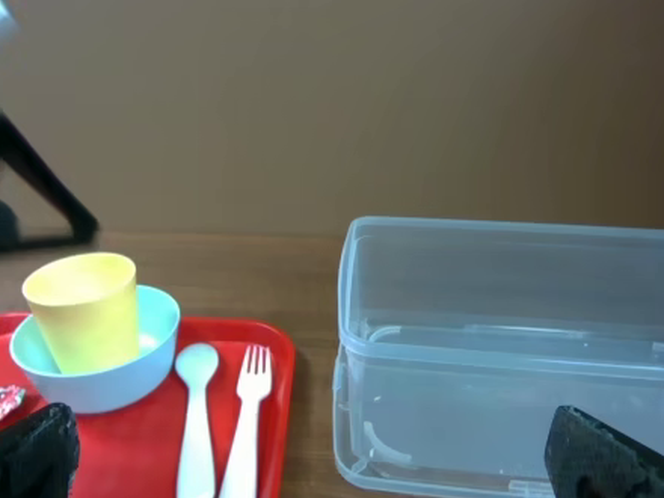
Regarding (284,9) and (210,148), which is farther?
(210,148)

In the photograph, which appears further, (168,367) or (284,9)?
(284,9)

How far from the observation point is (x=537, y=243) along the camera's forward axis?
0.402m

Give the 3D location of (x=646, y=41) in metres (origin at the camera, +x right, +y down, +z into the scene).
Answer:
(0.322, -0.213, 0.510)

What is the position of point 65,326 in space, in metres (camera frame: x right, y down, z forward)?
(-0.177, 0.052, 0.317)

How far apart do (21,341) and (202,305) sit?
0.546 feet

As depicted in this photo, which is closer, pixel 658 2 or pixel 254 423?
pixel 254 423

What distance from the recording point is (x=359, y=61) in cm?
52.9

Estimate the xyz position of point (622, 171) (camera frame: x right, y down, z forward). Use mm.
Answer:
(335, -90, 575)

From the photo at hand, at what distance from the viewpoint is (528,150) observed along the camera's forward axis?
1.864ft

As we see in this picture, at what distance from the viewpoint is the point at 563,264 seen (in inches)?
16.10

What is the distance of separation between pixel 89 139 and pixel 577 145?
0.572m

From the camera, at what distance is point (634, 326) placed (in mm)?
431

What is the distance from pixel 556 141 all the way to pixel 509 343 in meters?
0.265

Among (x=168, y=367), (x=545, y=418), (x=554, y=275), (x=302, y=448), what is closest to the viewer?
(x=545, y=418)

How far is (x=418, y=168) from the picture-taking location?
23.01 inches

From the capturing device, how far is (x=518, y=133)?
560 millimetres

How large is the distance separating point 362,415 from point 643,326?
11.48 inches

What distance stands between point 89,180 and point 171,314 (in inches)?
12.62

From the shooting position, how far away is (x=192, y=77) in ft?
1.784

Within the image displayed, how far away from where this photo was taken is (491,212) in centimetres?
60.7

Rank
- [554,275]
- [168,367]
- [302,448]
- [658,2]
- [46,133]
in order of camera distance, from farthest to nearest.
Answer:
1. [46,133]
2. [658,2]
3. [554,275]
4. [168,367]
5. [302,448]

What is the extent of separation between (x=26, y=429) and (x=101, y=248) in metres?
0.564
